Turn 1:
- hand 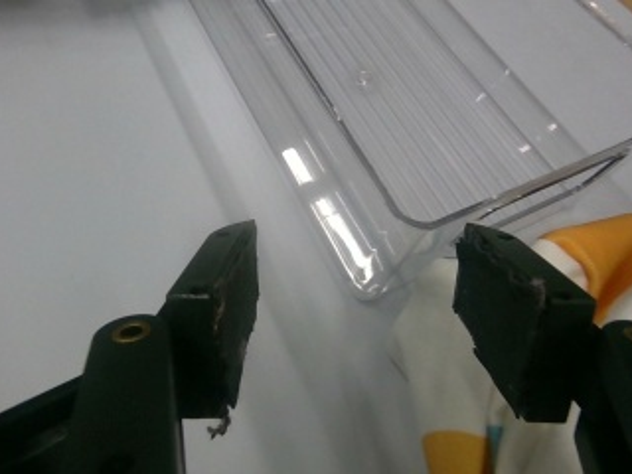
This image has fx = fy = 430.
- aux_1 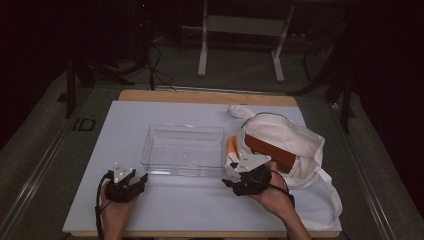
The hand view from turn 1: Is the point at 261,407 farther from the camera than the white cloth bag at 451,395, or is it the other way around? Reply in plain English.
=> The point at 261,407 is more distant.
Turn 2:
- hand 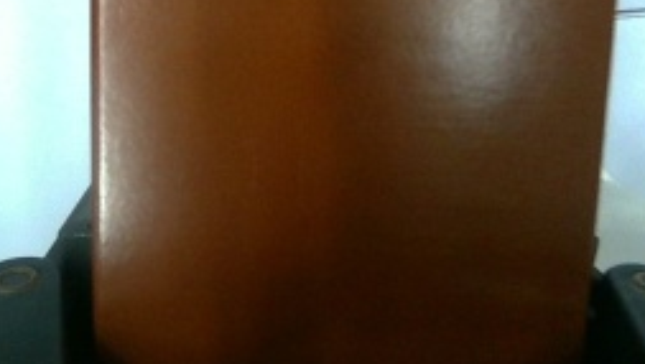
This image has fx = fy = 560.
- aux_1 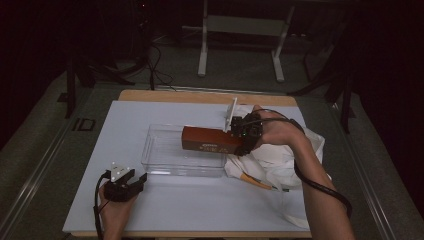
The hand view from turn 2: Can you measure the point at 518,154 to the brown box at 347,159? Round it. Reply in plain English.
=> Best guess: 2 centimeters.
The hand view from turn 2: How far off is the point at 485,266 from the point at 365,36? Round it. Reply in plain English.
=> Somewhere around 3 centimeters.
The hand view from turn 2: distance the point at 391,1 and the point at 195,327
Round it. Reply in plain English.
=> Just about 5 centimeters.
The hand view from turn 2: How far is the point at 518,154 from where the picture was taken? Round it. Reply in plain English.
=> Somewhere near 7 centimeters.
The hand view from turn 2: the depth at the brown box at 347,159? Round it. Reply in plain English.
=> Maybe 7 centimeters.
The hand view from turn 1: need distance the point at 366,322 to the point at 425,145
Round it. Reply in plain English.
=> About 12 centimeters, straight-line.
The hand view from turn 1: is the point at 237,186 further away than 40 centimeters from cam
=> no
